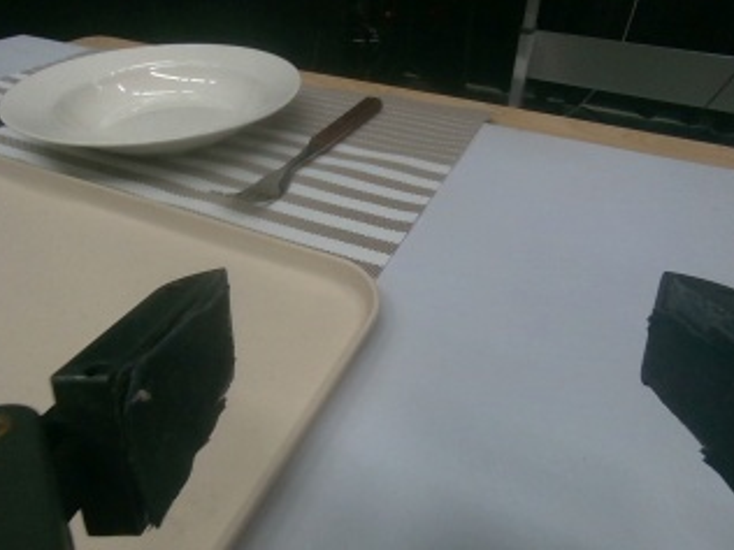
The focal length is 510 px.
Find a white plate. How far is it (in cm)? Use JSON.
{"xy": [142, 100], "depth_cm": 42.9}
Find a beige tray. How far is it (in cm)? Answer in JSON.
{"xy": [17, 281], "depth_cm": 25.5}
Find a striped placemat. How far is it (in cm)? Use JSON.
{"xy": [351, 207], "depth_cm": 32.1}
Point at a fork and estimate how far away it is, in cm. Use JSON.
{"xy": [270, 189], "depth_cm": 33.3}
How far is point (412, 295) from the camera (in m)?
0.258
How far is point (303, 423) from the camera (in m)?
0.183
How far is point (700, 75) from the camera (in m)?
1.434
